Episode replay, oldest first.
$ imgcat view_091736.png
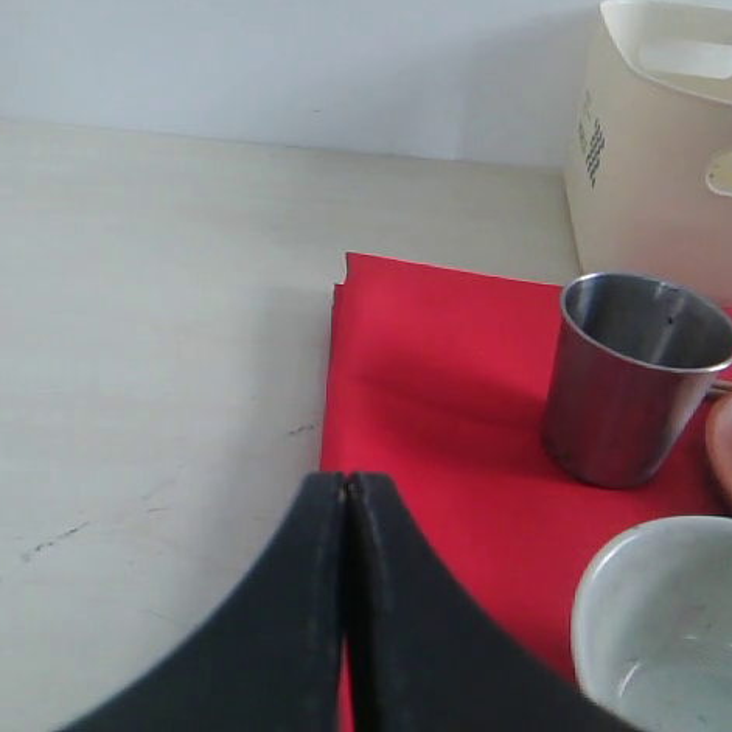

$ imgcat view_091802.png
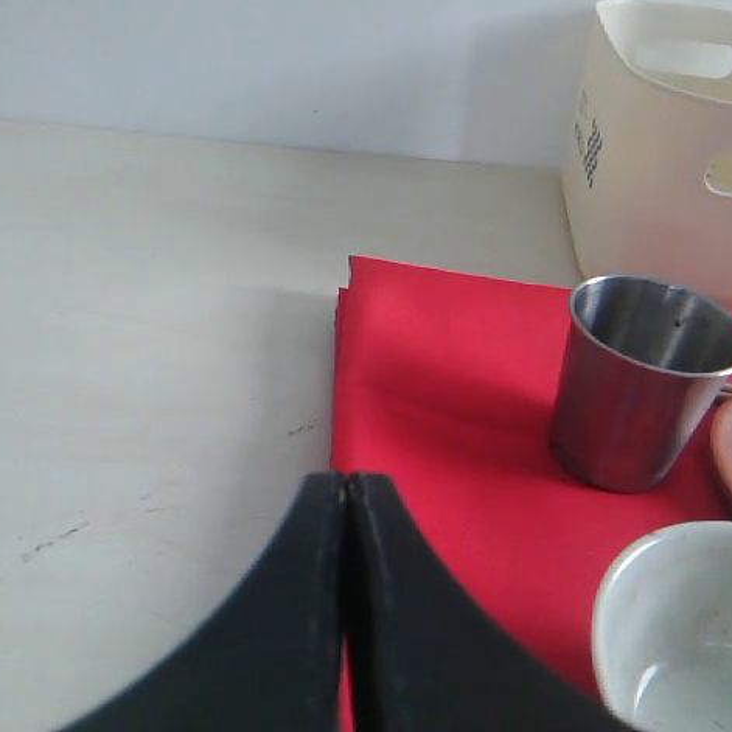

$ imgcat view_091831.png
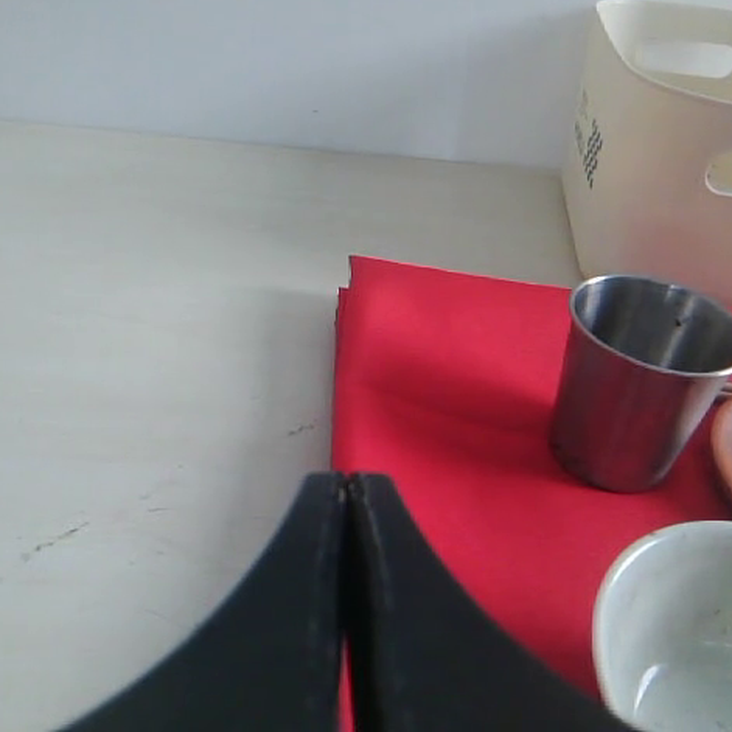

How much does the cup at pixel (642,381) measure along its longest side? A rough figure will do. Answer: approx. 0.10 m
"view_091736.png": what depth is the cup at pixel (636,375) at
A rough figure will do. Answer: approx. 0.32 m
